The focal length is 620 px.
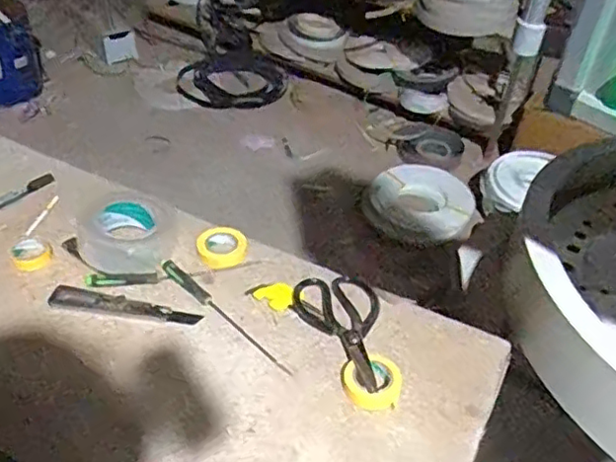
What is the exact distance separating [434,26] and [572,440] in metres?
1.706

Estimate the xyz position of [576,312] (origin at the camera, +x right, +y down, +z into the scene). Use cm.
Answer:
(32.9, 10.0, 76.3)

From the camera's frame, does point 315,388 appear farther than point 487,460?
No

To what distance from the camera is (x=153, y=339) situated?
0.730 meters

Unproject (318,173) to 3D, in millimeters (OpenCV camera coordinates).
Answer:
(44, -246, 2648)

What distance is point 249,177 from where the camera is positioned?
8.755 feet

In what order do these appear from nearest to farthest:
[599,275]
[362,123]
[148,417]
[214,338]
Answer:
[148,417]
[214,338]
[599,275]
[362,123]

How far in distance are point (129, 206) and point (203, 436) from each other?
0.348 m

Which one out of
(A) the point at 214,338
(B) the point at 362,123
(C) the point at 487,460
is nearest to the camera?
(A) the point at 214,338

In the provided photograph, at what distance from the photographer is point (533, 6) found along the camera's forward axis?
54.5 cm

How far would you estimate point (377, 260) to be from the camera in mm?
2381

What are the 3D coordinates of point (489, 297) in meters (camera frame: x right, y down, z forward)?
(0.260, 0.095, 0.891)

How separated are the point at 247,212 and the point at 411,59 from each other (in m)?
1.016

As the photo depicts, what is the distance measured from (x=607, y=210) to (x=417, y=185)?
1.418 m

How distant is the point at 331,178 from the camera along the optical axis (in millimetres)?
2641

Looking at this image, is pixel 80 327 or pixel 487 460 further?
pixel 487 460

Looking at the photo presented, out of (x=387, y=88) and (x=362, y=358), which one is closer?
(x=362, y=358)

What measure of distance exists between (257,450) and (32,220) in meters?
0.503

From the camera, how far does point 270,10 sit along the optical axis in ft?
9.245

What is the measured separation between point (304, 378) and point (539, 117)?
6.690ft

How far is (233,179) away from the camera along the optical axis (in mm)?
2649

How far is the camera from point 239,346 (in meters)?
0.732

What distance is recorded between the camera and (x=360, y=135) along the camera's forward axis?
2783mm
